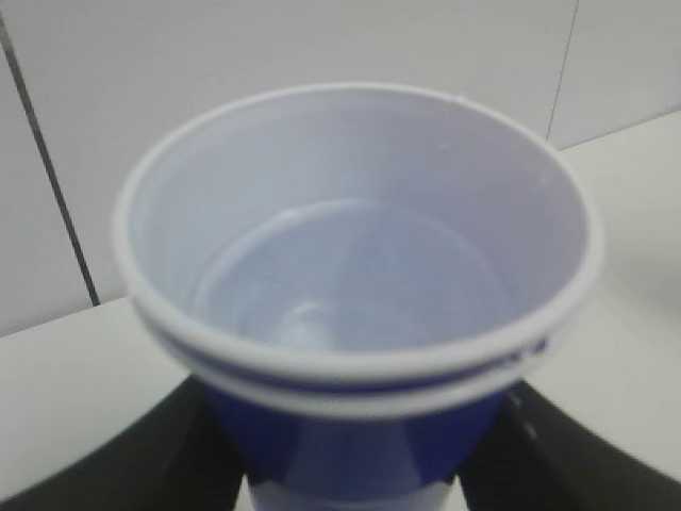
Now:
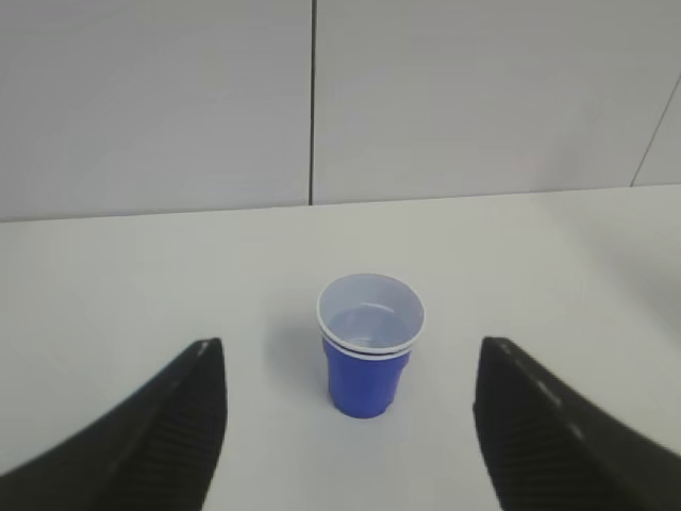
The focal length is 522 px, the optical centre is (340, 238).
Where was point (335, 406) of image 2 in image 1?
out of view
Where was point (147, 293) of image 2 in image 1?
out of view
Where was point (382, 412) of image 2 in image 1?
out of view
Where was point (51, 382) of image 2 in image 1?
out of view
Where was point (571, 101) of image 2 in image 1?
[465, 55]
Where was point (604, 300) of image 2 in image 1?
[625, 336]
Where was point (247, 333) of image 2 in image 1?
out of view
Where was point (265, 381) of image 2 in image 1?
out of view
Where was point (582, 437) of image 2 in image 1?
on the gripper
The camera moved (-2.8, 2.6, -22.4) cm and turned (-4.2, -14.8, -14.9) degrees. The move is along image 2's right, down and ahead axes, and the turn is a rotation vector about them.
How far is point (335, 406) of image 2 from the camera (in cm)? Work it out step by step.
Same point in image 1: out of view, so can't triangulate
Estimated depth ≈ 36.5 cm
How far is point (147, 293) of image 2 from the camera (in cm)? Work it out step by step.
Same point in image 1: out of view, so can't triangulate
Estimated depth ≈ 44.2 cm
